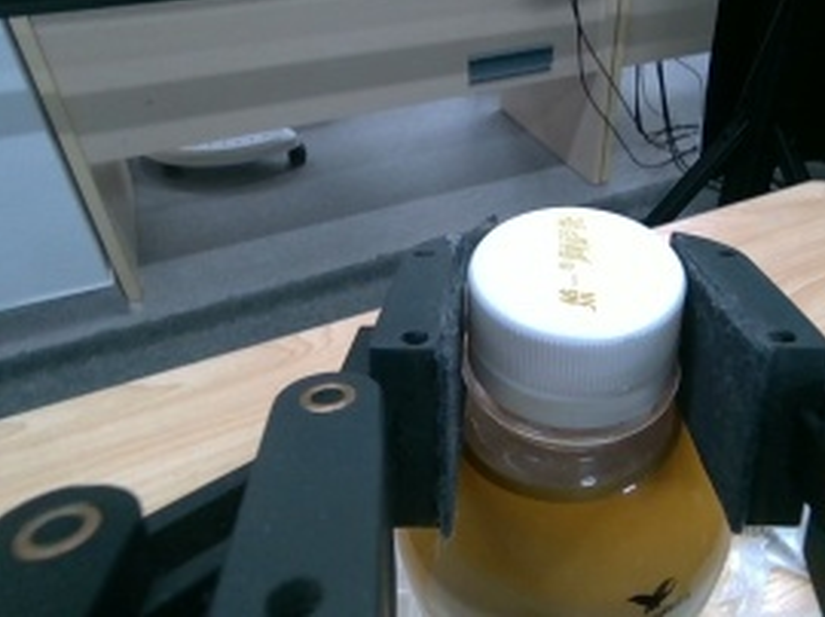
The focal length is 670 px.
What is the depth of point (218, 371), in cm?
42.5
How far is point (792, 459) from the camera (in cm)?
7.6
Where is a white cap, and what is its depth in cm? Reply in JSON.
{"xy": [575, 282], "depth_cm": 9.2}
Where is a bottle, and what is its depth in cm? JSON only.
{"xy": [591, 523], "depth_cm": 9.0}
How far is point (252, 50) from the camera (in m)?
1.26
